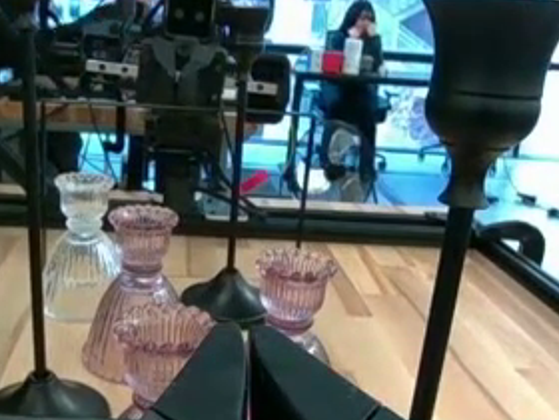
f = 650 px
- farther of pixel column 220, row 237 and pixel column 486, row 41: pixel column 220, row 237
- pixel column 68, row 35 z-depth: 56.5 centimetres
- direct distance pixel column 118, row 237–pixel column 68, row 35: 28.1 centimetres
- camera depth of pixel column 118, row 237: 36.1 centimetres
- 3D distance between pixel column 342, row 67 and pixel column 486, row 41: 385.1 centimetres
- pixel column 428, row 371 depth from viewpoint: 14.8 centimetres
